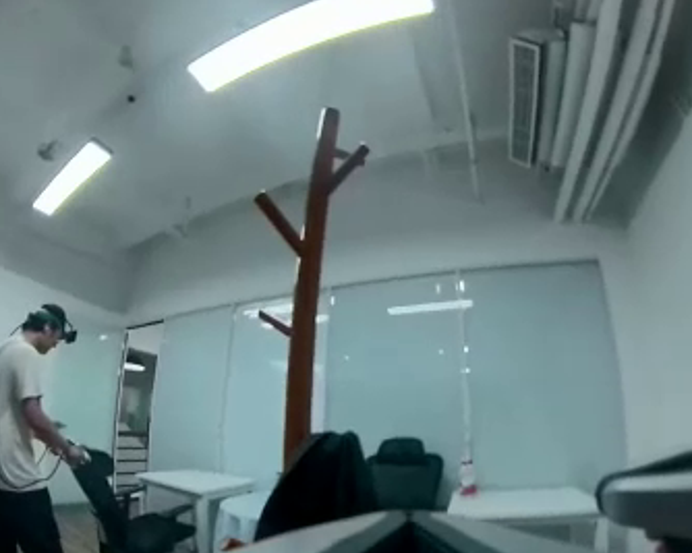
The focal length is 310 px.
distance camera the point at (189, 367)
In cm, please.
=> The depth is 317 centimetres.
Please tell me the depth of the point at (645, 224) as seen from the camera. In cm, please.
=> 179 centimetres or so.
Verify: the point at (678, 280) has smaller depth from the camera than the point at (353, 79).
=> yes
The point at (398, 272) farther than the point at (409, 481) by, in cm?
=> 105 centimetres more distance.
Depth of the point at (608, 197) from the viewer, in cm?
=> Roughly 229 centimetres from the viewpoint.
